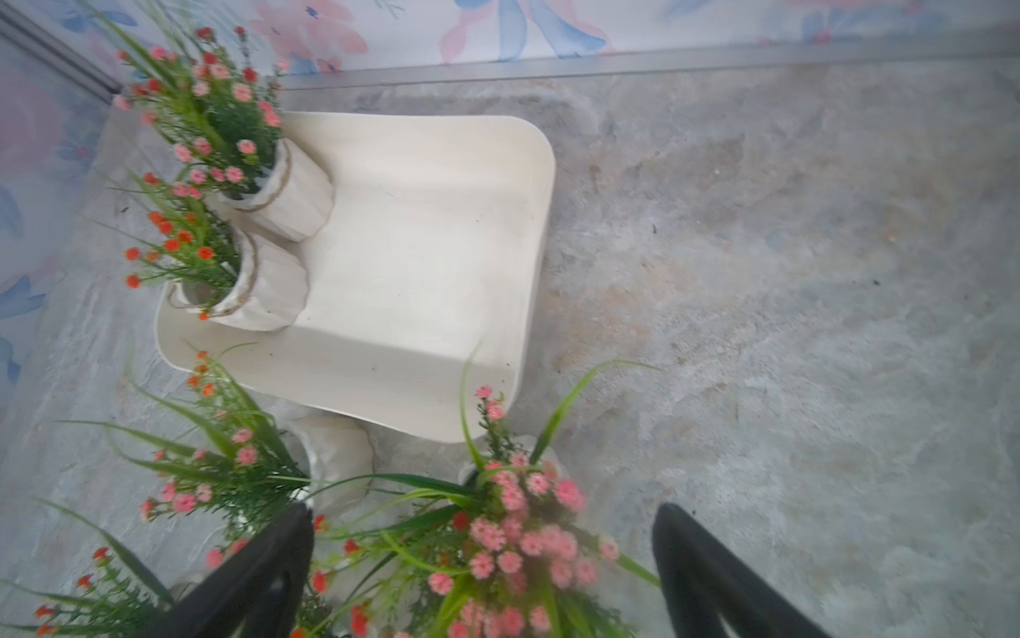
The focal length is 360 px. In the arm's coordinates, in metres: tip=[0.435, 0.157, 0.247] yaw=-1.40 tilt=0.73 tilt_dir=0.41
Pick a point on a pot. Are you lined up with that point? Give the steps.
Pot: at (288, 207)
Spot straight below the gripper: (528, 472)
Gap right in the image ~ -0.246 m
Gap up in the image ~ 0.215 m
Image right, in the arm's axes = (cos(yaw), sin(yaw)) = (cos(-1.40), sin(-1.40)) = (0.170, -0.985)
Image up, in the arm's axes = (-sin(yaw), cos(yaw)) = (0.985, 0.170)
Move = gap right * image right + gap up * image up = -0.246 * (0.170, -0.985) + 0.215 * (0.985, 0.170) = (0.170, 0.279) m
New position = tip + move = (0.435, 0.157) + (0.170, 0.279) = (0.605, 0.436) m
Length of the move = sqrt(0.170**2 + 0.279**2) = 0.327 m
Lined up (within 0.02 m)? 0.327 >= 0.02, so no
